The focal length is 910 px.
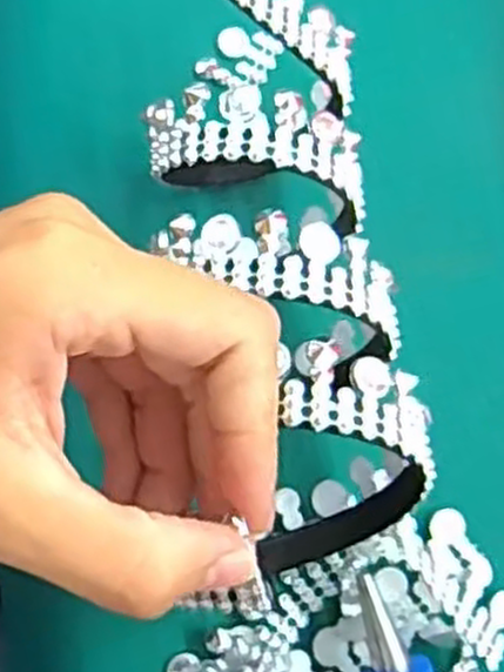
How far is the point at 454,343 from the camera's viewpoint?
277 millimetres

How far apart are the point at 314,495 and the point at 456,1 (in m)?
0.164

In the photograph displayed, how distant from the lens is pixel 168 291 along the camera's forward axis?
169 mm

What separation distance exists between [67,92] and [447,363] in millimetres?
141

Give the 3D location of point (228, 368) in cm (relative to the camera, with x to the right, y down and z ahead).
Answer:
(-0.5, 0.6, 17.7)

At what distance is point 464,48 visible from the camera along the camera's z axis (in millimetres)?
294

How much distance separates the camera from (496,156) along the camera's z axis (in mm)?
290

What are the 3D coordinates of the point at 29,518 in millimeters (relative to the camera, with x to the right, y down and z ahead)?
(-40, 32, 165)

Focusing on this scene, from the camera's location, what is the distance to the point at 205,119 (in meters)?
0.225

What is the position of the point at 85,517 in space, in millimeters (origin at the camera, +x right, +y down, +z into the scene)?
(-30, 32, 167)

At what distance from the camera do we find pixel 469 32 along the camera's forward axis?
0.295 m

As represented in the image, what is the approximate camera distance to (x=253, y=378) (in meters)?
0.178

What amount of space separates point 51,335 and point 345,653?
0.476ft

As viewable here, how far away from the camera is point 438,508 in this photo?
0.884ft

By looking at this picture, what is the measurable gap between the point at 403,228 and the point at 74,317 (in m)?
0.140

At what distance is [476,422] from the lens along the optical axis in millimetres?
276

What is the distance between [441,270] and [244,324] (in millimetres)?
121

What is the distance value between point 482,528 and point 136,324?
0.146m
